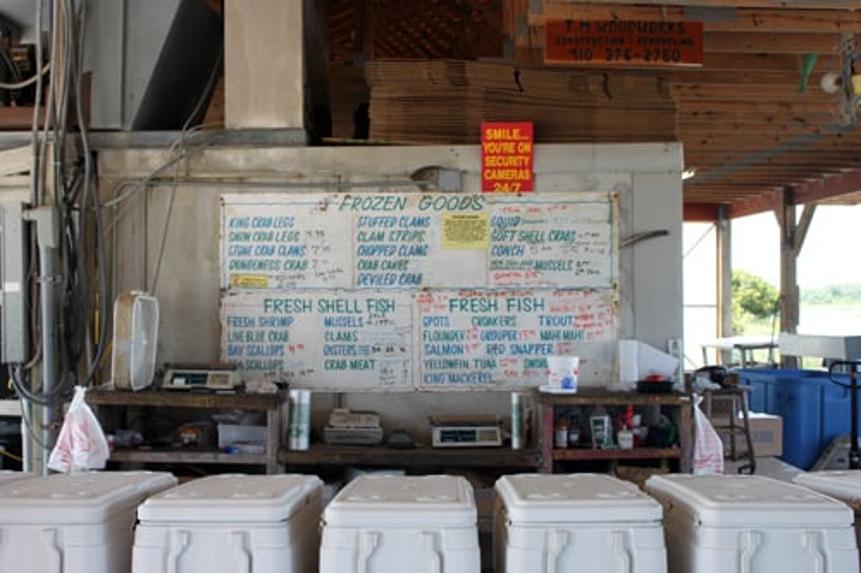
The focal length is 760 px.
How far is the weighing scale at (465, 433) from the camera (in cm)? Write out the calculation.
Endpoints: (430, 432), (502, 431)
Actual size ≈ 38.8 cm
Size in the image = √((502 - 430)² + (432 - 431)²) = 72 px
Depth = focal length × actual size / size in the image = 760 × 38.8 / 72 = 409.6 cm
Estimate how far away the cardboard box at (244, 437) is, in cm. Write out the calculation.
Endpoints: (217, 436), (266, 436)
Actual size ≈ 27.0 cm
Size in the image = 266 - 217 = 49 px
Depth = focal length × actual size / size in the image = 760 × 27.0 / 49 = 418.8 cm
